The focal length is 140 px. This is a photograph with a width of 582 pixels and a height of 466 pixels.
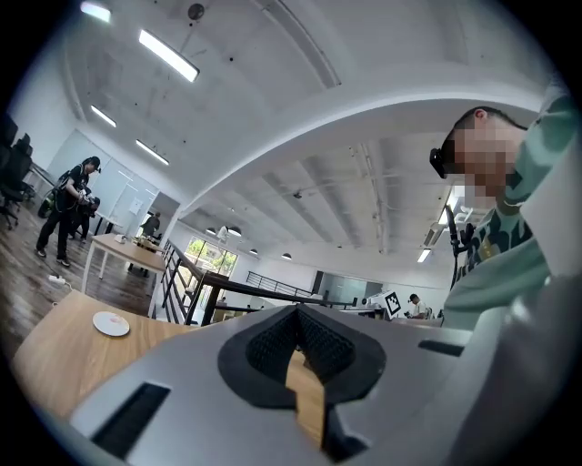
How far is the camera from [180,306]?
1.004 m

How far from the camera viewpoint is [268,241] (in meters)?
8.623

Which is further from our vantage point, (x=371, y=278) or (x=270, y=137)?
(x=371, y=278)

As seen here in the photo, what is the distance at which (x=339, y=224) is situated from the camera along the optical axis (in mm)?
4641

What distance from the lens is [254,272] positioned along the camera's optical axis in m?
8.373

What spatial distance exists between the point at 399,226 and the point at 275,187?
3940 mm

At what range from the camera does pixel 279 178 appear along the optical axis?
3752mm

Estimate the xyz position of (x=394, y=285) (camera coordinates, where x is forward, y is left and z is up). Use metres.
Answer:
(4.662, -4.069, -1.991)

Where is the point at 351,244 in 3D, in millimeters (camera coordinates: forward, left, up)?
(5880, -2590, -365)

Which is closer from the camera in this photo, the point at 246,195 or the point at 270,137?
the point at 270,137

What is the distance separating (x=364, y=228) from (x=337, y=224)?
1.003 m

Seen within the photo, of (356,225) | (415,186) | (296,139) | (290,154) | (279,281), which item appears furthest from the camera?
(279,281)

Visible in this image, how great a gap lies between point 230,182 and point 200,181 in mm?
4387

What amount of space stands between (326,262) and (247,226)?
471.5 cm

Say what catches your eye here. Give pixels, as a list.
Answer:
- plate [112,324]

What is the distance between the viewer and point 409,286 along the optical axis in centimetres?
425.6

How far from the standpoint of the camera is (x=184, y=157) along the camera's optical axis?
363.1cm

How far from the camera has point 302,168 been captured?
2.995m
